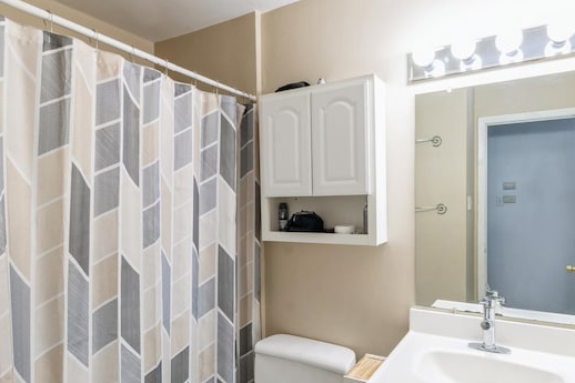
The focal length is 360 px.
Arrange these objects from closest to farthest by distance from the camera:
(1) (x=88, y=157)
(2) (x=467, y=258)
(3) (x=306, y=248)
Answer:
(1) (x=88, y=157)
(2) (x=467, y=258)
(3) (x=306, y=248)

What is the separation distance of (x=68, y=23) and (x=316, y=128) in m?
0.95

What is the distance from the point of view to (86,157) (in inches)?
46.3

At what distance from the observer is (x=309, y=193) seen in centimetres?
161

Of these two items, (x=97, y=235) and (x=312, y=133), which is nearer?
(x=97, y=235)

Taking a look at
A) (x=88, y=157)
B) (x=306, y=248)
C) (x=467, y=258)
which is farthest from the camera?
(x=306, y=248)

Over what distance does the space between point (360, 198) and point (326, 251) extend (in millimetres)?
321

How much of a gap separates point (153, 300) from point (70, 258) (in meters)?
0.36

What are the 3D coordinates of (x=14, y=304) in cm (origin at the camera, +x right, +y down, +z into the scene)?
(-78, 33, 105)

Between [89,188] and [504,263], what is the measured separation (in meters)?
1.54

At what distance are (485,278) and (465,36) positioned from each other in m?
0.98

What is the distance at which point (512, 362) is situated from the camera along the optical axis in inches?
46.7

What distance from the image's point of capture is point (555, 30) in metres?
1.28

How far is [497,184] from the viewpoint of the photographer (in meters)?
1.38

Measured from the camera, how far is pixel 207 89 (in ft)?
6.92

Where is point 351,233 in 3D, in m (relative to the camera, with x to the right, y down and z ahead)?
(0.29, 0.19, 1.57)

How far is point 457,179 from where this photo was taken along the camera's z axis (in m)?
1.46

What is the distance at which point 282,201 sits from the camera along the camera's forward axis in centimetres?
185

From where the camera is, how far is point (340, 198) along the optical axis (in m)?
1.70

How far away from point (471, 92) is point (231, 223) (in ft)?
3.91

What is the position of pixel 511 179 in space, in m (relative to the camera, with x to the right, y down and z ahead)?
(0.87, -0.05, 1.35)

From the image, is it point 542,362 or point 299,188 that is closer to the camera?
point 542,362
